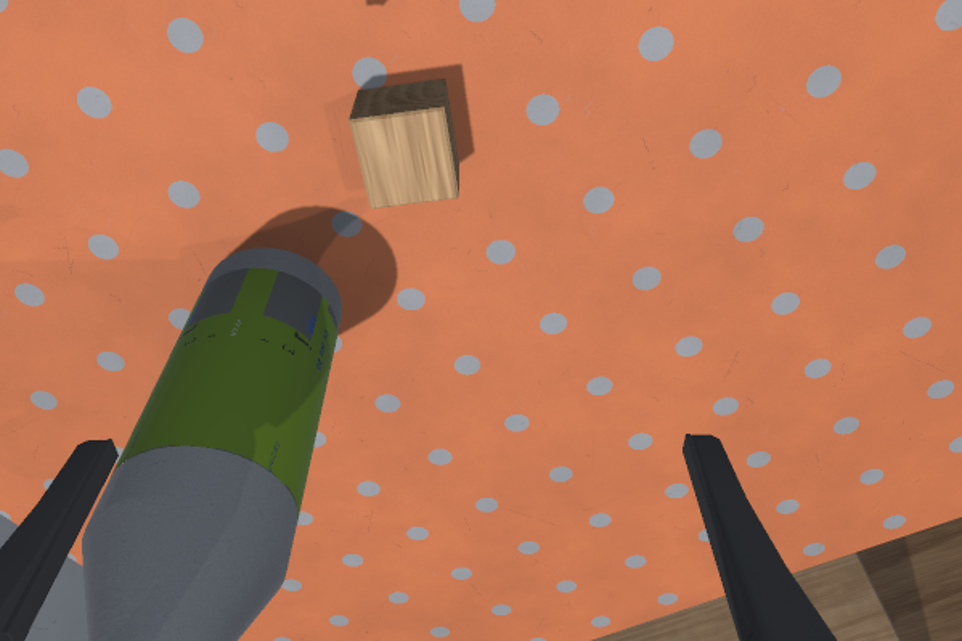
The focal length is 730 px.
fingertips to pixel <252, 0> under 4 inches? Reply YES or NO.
NO.
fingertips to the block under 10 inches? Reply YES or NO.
YES.
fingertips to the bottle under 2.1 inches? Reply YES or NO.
NO.
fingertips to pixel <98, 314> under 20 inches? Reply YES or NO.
YES.
